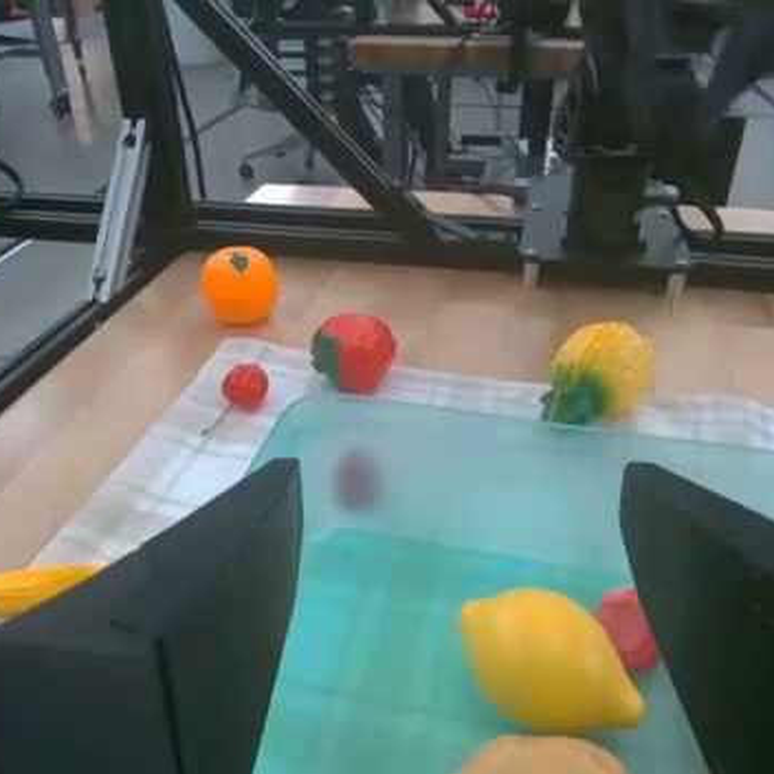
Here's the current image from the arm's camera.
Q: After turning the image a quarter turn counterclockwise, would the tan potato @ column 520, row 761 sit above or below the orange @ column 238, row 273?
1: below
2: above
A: 2
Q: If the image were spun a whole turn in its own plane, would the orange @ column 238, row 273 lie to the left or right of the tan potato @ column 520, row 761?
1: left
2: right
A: 1
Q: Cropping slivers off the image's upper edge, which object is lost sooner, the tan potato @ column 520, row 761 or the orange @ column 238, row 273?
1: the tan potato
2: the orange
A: 2
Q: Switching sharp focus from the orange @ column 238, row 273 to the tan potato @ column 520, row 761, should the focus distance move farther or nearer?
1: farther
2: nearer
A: 2
